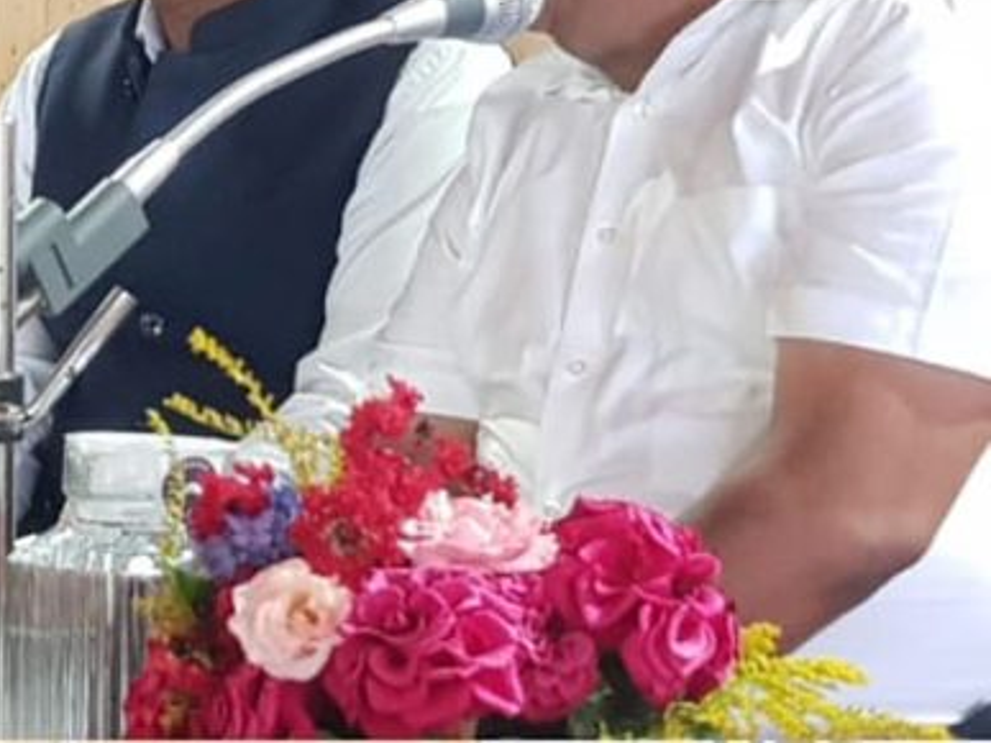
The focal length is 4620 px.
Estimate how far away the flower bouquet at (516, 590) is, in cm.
168.2
